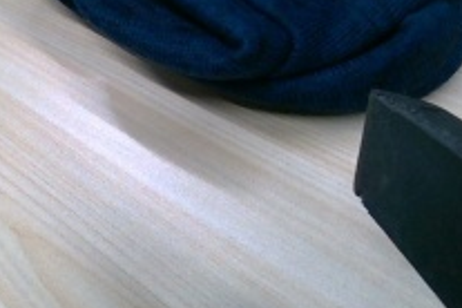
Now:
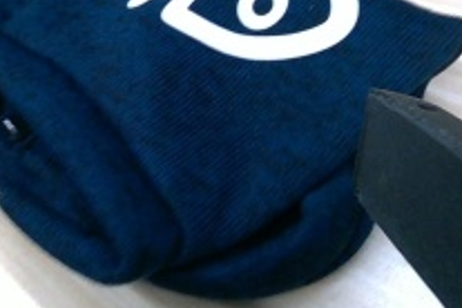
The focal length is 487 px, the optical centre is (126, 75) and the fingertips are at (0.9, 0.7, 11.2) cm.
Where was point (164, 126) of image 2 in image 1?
out of view
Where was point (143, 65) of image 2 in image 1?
out of view
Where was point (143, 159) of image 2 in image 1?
out of view
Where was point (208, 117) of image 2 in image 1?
out of view
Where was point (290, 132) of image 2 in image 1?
out of view
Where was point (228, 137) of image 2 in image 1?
out of view
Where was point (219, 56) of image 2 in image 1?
out of view
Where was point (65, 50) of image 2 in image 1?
out of view
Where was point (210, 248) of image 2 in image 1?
[317, 57]
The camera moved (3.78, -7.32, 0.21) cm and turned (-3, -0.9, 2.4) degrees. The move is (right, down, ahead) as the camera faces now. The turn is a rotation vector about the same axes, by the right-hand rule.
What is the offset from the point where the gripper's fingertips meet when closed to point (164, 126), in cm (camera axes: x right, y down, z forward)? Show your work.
Same point in image 1: out of view, so can't triangulate
Estimated depth ≈ 17.6 cm
Right of the camera = (x - centre x) · depth / focal length = (164 - 126) · 17.6 / 487 = 1.4 cm
Down from the camera = (y - centre y) · depth / focal length = (126 - 75) · 17.6 / 487 = 1.8 cm
From the fingertips = (right, down, depth) - fingertips = (1.4, 1.8, 17.6) - (0.9, 0.7, 11.2) = (0.5, 1.1, 6.4) cm
Between the fingers? no
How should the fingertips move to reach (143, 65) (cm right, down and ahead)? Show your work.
Same point in image 1: out of view, so can't triangulate
Estimated depth ≈ 18.9 cm
Right of the camera = (x - centre x) · depth / focal length = (143 - 126) · 18.9 / 487 = 0.7 cm
Down from the camera = (y - centre y) · depth / focal length = (65 - 75) · 18.9 / 487 = -0.4 cm
From the fingertips = (right, down, depth) - fingertips = (0.7, -0.4, 18.9) - (0.9, 0.7, 11.2) = (-0.2, -1.1, 7.7) cm
Between the fingers? no
